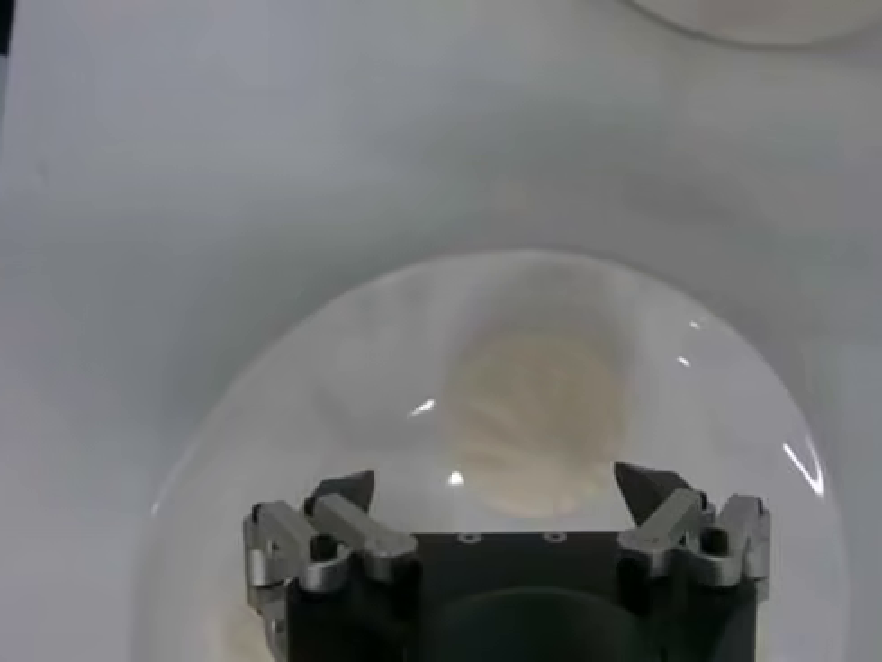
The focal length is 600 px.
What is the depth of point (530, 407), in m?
0.267
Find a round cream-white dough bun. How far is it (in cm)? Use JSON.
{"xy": [539, 421], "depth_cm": 26.9}
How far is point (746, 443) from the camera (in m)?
0.284
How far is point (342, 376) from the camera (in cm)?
25.0
